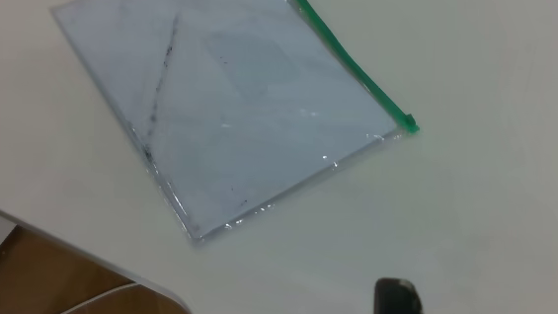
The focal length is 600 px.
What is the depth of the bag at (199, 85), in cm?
63.3
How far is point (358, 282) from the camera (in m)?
0.488
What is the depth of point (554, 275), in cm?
49.9
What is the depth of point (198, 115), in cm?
56.9
